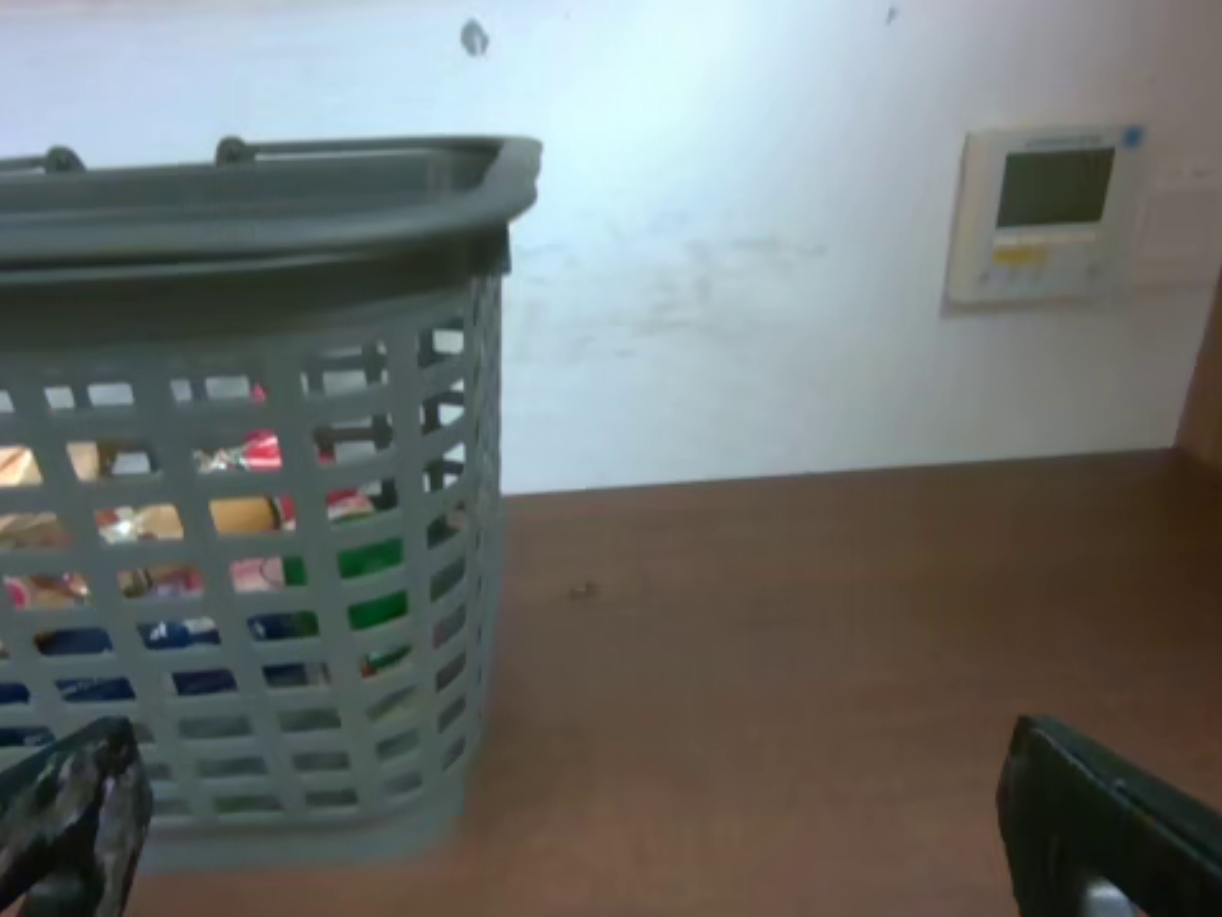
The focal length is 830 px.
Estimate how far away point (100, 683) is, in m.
0.309
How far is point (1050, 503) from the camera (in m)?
0.619
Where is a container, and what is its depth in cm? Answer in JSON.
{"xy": [154, 207], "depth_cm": 46.3}
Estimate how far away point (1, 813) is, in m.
0.070
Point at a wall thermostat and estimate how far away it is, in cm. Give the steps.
Pixel: (1055, 210)
Endpoints: (958, 213), (1134, 213)
Size in the image = 1134 - 958 = 176 px
Real size ~ 13.1 cm
Distance = focal length * real size / size in the image = 830 * 13.1 / 176 = 61.8 cm
